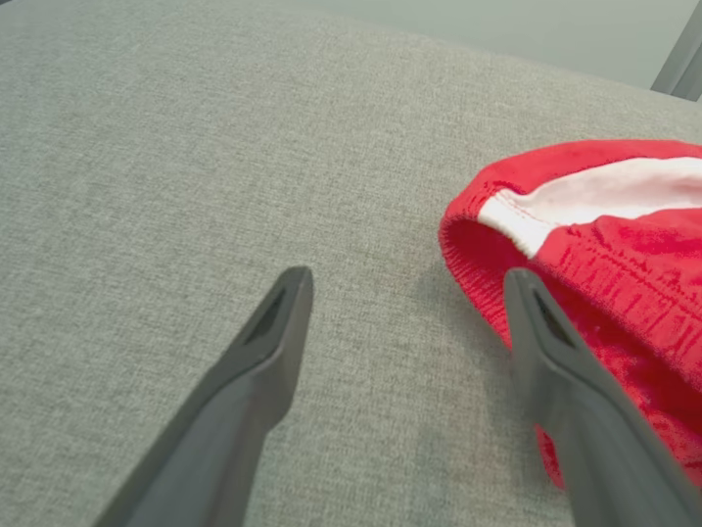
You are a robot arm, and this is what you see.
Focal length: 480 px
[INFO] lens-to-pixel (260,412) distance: 78 millimeters
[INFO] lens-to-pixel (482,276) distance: 157 millimeters
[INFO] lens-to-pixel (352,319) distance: 167 millimeters
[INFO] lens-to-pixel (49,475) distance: 133 millimeters
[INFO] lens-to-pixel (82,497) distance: 130 millimeters
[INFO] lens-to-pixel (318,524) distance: 128 millimeters
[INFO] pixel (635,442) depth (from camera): 64 millimeters
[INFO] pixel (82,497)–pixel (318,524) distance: 63 millimeters
